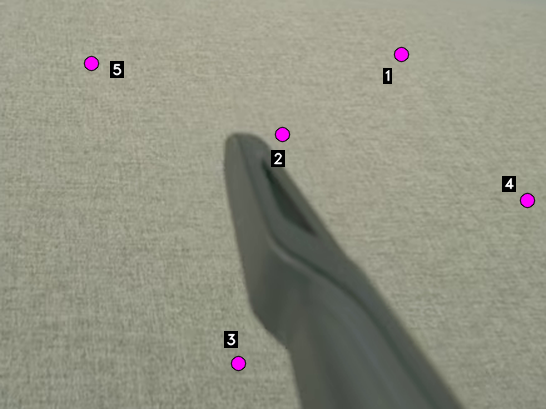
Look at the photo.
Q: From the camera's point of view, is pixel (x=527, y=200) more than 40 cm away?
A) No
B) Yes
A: A)
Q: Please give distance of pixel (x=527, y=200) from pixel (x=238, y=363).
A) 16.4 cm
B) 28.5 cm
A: A)
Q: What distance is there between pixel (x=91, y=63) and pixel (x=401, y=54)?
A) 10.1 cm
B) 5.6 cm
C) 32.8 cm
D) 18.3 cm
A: D)
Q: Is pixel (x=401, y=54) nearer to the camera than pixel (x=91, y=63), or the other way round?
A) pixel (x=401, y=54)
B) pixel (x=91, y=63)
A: B)
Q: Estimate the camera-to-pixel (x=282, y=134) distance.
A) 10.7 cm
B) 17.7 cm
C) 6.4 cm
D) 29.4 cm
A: D)
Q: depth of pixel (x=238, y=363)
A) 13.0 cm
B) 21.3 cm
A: B)
